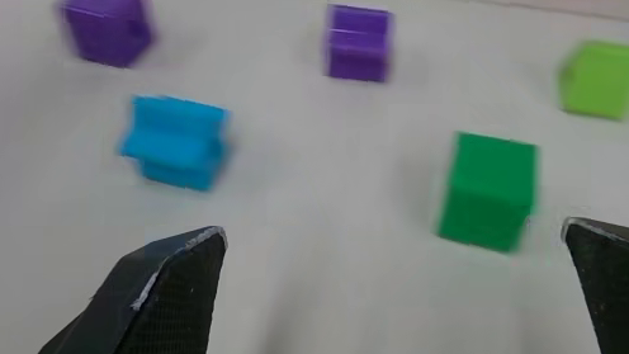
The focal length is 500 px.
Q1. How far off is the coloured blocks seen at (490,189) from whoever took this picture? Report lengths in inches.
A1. 6.3 inches.

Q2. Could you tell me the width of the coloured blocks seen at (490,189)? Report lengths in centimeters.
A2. 2.8 centimeters.

